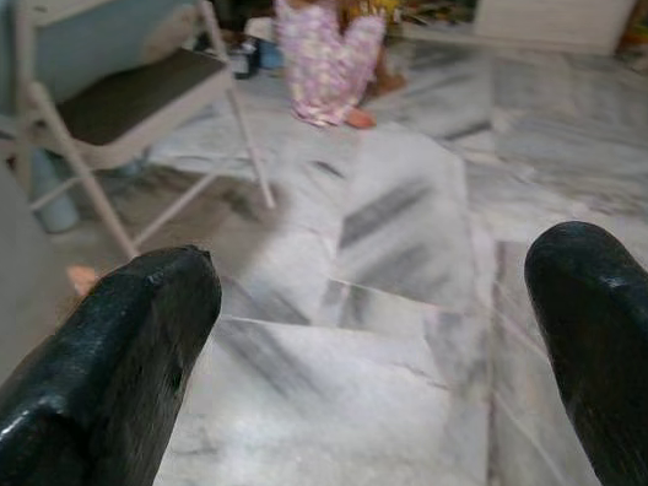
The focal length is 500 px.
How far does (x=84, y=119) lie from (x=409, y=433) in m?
0.769

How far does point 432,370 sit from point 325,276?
31.2 cm

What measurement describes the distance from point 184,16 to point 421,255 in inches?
28.31

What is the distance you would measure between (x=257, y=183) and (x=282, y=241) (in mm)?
244

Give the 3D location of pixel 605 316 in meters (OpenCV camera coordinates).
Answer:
(0.042, 0.011, 0.074)

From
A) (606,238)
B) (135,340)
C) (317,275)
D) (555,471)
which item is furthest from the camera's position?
(317,275)

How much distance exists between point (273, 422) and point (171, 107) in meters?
0.587

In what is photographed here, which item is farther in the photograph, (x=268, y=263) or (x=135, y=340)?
(x=268, y=263)

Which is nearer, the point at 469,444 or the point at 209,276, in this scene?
the point at 209,276

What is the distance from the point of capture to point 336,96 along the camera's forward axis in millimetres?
1568

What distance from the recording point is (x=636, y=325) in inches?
2.65

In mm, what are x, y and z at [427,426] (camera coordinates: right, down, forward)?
(181, 321, 874)

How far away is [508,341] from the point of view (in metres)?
0.997

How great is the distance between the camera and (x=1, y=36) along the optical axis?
638 mm

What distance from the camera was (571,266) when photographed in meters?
0.084

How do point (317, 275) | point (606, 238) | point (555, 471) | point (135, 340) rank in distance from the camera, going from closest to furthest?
point (135, 340), point (606, 238), point (555, 471), point (317, 275)

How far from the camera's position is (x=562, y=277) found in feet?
0.282

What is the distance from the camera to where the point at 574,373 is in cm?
8.4

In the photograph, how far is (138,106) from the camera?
0.867m

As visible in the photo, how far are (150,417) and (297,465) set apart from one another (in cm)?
82.7

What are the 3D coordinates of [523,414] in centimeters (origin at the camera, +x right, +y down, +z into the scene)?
(35.7, 30.7, 89.1)

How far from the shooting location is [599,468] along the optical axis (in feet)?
0.254
